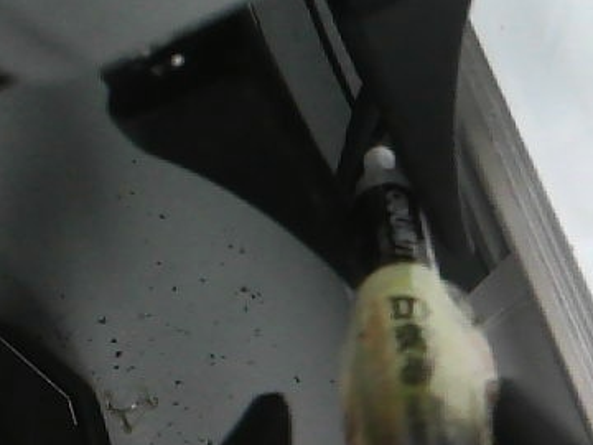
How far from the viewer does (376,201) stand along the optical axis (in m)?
0.154

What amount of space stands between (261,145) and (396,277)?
0.031m

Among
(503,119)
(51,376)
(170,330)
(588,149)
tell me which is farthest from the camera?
(170,330)

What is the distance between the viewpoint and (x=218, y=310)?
1.094 m

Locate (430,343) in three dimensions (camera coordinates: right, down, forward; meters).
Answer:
(0.020, 0.018, 0.118)

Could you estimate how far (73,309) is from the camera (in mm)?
1082

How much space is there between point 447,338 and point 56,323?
1.011 m

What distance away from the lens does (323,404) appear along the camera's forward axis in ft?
3.460

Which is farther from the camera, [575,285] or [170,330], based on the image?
[170,330]

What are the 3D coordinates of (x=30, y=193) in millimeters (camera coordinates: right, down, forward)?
(-356, -39, 1145)

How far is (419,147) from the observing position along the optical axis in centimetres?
14.2

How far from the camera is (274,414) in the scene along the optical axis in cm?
10.7

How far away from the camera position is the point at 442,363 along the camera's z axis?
0.378 feet

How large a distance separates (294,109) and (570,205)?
161 millimetres

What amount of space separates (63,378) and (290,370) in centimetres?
27.7

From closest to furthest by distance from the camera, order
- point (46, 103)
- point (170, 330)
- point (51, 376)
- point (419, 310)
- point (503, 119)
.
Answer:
point (419, 310) → point (503, 119) → point (51, 376) → point (170, 330) → point (46, 103)

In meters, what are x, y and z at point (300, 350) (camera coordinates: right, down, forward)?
(0.006, 0.170, 1.080)

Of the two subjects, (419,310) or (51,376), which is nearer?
(419,310)

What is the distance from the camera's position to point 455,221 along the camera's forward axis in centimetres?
15.8

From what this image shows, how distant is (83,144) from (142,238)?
0.547 ft

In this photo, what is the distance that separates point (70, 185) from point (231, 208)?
0.717 ft

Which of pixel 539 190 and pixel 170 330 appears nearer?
pixel 539 190

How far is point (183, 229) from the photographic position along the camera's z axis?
3.732 ft
